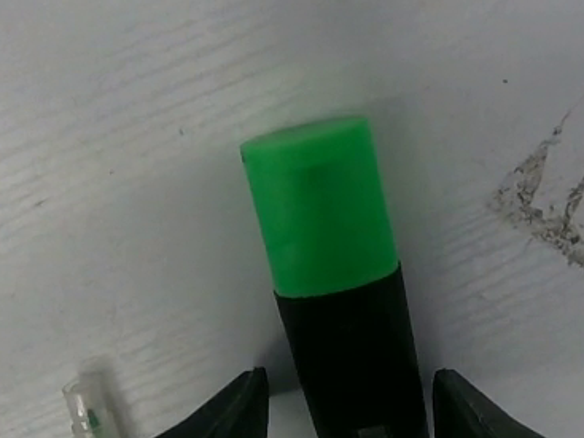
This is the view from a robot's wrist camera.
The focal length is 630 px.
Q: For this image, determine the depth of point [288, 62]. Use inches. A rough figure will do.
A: 5 inches.
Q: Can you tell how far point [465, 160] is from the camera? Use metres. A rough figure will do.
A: 0.14 metres.
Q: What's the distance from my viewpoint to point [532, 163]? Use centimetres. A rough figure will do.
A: 14 centimetres.
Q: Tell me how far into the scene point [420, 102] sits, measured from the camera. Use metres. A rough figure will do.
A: 0.13 metres.
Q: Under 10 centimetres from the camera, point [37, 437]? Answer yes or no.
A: No.
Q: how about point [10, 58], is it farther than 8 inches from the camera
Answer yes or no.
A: No.
